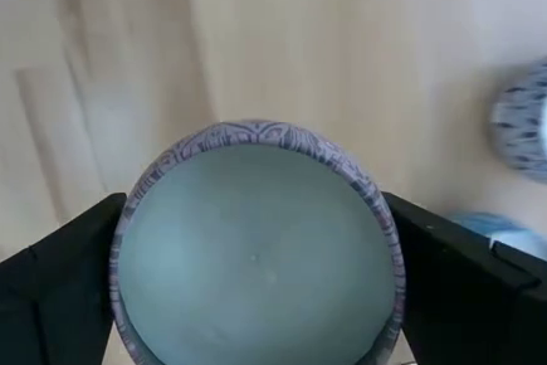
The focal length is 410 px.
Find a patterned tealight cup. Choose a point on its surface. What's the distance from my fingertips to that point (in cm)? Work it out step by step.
Where the fingertips would meet: at (258, 218), depth ≈ 10.9 cm
Patterned tealight cup: at (258, 267), depth ≈ 8.4 cm
Ahead = object depth − fingertip depth = 8.4 − 10.9 = -2.5 cm
Right of the fingertips ≈ -0.2 cm
Down from the fingertips ≈ 0.6 cm
Straight-line distance = √(ahead² + right² + down²) = √((-2.5)² + (-0.2)² + 0.6²) = 2.6 cm
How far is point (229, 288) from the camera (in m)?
0.085
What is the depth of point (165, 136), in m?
0.341
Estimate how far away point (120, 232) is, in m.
0.079
